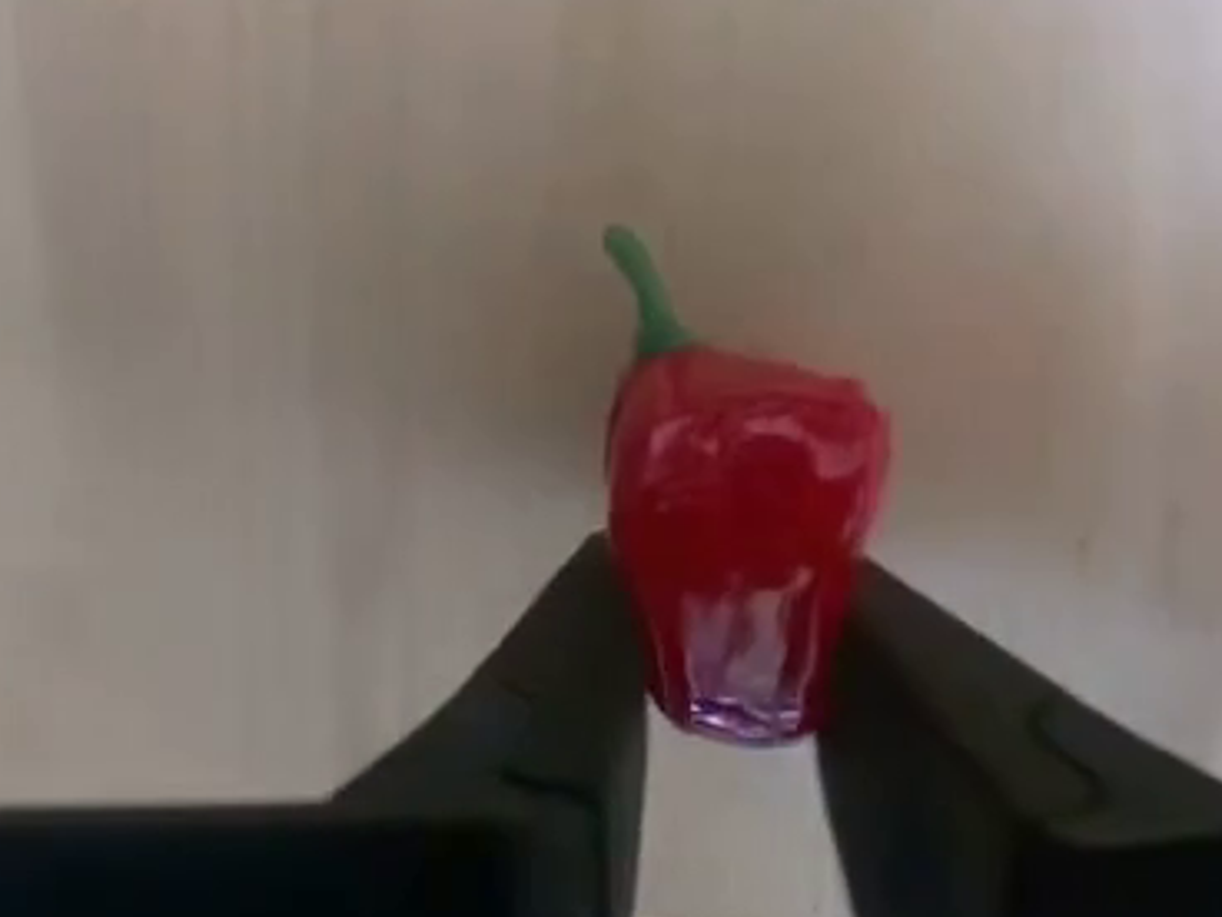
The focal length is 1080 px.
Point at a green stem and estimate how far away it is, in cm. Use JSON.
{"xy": [639, 287], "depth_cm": 10.9}
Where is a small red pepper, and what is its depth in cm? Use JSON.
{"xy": [735, 513], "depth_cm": 8.6}
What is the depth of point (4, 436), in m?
0.13
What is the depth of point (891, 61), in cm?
10.0
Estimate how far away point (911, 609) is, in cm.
8.8
